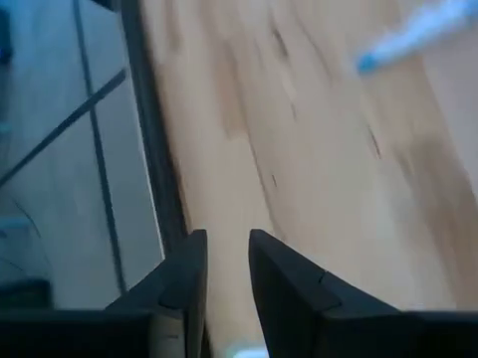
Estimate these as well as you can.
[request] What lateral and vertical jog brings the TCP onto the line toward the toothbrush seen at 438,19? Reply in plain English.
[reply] You'd go 12.9 centimeters right and 8.2 centimeters up.
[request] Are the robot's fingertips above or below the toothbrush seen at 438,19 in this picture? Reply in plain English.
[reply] The robot's fingertips appear below the toothbrush seen at 438,19 in the picture.
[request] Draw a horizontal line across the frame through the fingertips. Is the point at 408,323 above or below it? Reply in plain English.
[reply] In the frame, the point at 408,323 is below the fingertips.
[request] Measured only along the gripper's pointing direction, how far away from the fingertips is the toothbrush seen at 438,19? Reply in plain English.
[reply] I'd say 11.5 centimeters.
